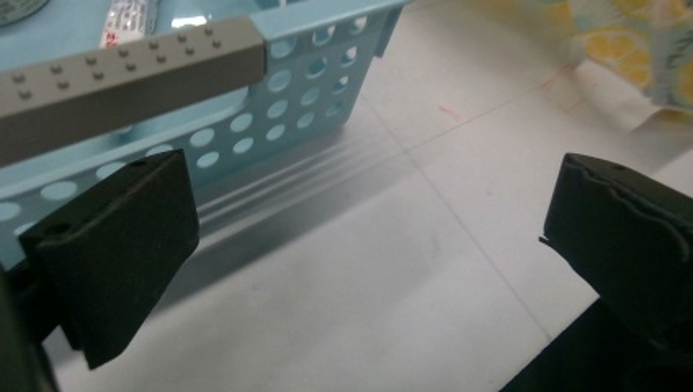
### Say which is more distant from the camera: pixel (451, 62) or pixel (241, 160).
pixel (451, 62)

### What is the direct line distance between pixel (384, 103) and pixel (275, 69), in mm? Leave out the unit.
96

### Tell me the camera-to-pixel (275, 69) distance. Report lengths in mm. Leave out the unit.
114

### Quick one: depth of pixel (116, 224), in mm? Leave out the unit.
62

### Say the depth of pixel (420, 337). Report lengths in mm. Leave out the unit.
144

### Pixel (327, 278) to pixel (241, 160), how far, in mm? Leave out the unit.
63

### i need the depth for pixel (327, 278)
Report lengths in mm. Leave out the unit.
148

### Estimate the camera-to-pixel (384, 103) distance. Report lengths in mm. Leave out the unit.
199

